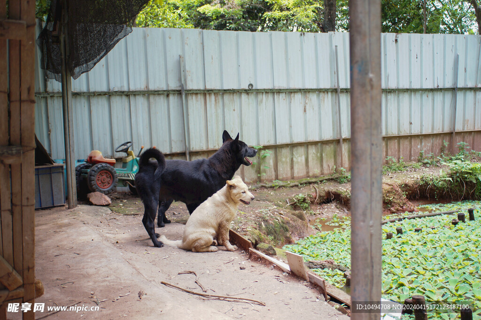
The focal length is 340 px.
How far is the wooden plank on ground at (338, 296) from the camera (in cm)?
348.4
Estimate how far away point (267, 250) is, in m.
4.578
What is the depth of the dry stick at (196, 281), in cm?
352.7
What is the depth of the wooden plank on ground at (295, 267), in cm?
360.7
